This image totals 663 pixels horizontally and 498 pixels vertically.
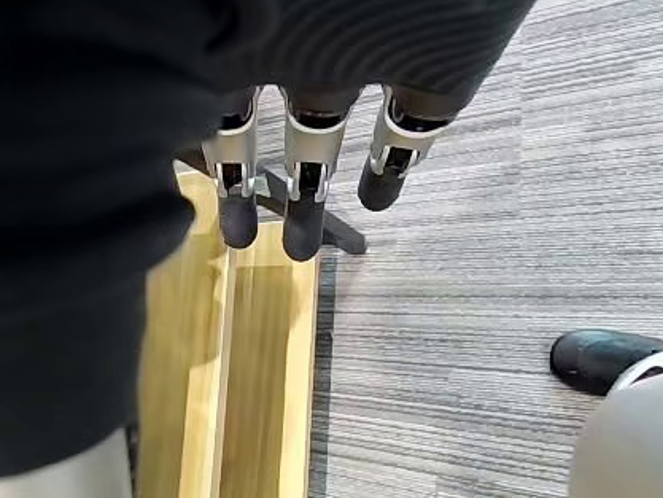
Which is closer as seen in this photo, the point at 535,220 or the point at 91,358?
the point at 91,358

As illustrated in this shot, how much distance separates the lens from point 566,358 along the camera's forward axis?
50.9 cm

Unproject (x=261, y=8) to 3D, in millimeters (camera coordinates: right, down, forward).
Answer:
(-8, -29, 58)

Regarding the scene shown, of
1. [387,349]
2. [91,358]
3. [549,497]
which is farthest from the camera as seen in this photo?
[387,349]

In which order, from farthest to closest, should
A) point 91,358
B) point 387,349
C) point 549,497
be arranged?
point 387,349 → point 549,497 → point 91,358

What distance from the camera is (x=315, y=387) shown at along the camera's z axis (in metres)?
0.619

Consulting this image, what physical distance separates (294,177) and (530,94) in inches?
19.95

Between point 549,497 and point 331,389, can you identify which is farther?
point 331,389

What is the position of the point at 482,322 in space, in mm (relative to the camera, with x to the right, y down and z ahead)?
(166, 82, 556)

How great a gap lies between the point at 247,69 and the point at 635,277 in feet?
1.760

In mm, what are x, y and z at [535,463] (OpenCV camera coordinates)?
(207, 222, 514)

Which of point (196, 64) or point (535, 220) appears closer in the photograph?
point (196, 64)

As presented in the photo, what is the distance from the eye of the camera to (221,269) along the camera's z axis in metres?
0.396

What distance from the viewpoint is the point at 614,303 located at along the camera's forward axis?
511mm

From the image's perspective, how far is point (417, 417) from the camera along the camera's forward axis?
56.5 centimetres

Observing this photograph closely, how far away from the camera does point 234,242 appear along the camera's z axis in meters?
0.163

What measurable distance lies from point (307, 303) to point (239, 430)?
6.63 inches

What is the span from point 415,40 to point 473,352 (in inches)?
20.63

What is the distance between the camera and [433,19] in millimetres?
68

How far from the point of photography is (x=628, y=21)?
0.552 meters

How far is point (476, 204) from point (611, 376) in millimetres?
220

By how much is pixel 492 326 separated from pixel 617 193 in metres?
0.182

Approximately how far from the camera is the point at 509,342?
1.780 ft
